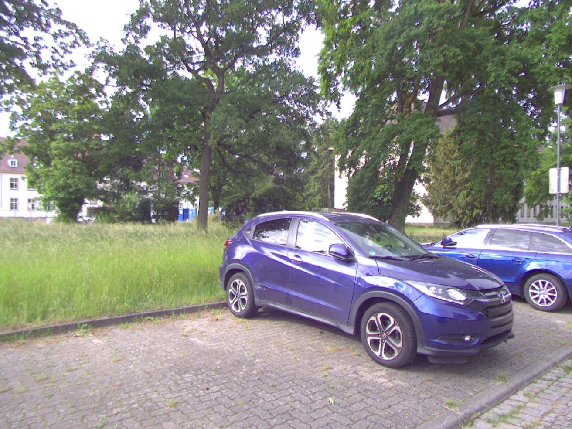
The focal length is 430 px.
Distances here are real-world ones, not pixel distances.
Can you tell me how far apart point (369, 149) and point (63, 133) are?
109ft

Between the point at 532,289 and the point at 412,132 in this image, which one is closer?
the point at 532,289

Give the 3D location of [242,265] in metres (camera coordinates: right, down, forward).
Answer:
(-0.65, 0.74, 6.49)

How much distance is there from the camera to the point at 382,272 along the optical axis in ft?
15.3

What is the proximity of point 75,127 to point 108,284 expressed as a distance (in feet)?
159

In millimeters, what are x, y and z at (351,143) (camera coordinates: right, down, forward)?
(4565, -4793, 30600)

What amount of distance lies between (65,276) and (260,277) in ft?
9.61

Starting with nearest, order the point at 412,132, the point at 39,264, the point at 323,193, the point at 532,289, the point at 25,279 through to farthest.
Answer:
the point at 25,279 → the point at 39,264 → the point at 532,289 → the point at 412,132 → the point at 323,193

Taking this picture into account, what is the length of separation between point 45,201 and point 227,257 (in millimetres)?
44884

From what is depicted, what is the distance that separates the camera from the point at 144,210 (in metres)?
45.1

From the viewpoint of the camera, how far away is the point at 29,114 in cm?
4446

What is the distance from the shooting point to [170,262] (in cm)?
788

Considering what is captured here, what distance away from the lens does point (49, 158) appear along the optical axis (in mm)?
46689

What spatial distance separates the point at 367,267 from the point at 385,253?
0.53 metres

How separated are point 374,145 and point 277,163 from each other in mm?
6871

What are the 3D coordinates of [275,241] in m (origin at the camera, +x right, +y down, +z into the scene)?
(-0.15, 0.38, 6.24)

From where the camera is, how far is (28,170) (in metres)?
44.6

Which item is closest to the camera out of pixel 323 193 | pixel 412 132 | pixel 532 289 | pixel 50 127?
pixel 532 289

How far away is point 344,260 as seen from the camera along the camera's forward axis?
5.11m

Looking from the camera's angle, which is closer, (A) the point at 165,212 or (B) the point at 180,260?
(B) the point at 180,260

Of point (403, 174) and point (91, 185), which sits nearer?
point (403, 174)

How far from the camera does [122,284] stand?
22.3 feet

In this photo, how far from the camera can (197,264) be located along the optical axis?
26.1 feet
